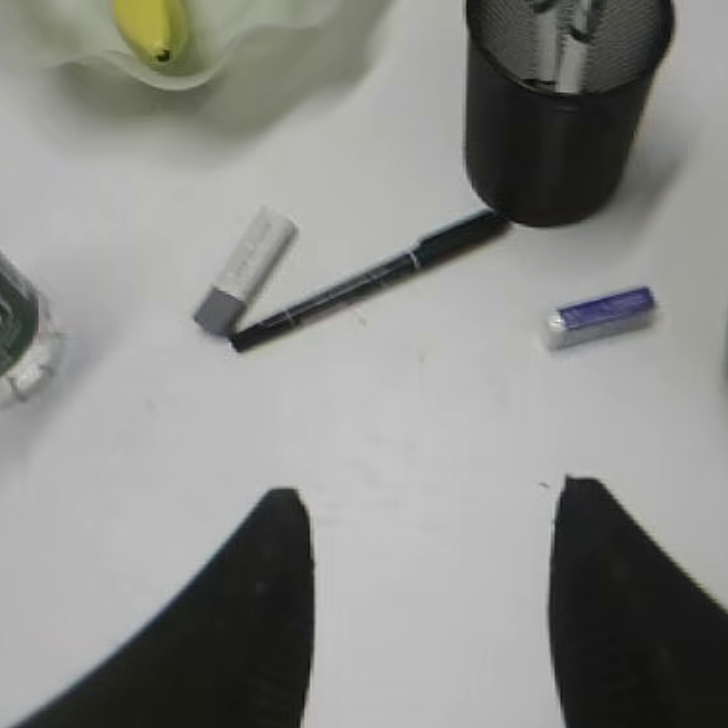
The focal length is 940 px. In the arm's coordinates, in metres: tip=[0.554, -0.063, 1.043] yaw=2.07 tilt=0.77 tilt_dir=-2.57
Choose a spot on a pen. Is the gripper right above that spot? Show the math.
Pen: at (368, 278)
Where the gripper would land: (476, 648)
Offset right in the picture ≈ -0.044 m
Offset up in the picture ≈ 0.158 m
Picture right, in the arm's axes = (cos(yaw), sin(yaw)) = (cos(2.07), sin(2.07)) = (-0.479, 0.878)
Picture up, in the arm's axes = (-sin(yaw), cos(yaw)) = (-0.878, -0.479)
Move = offset right × picture right + offset up × picture up = -0.044 × (-0.479, 0.878) + 0.158 × (-0.878, -0.479) = (-0.118, -0.114) m
Goal = tip + move = (0.554, -0.063) + (-0.118, -0.114) = (0.436, -0.177) m
Distance to move = √((-0.118)² + (-0.114)²) = 0.164 m
Lined up (within 0.02 m)? 0.164 ≥ 0.02, so no
